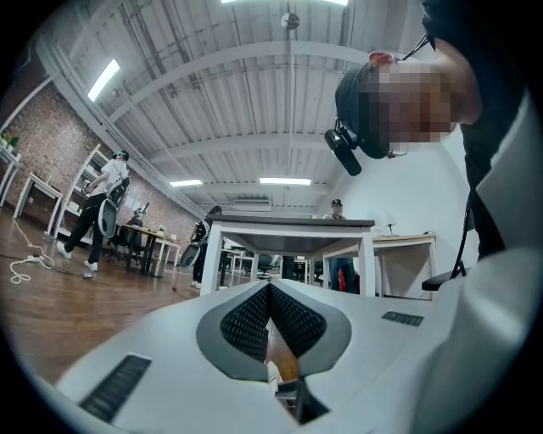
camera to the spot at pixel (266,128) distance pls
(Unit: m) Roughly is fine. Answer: ~2.3 m
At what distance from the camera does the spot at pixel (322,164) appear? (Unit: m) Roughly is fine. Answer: ~3.0 m
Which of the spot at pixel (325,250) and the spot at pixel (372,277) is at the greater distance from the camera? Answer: the spot at pixel (325,250)
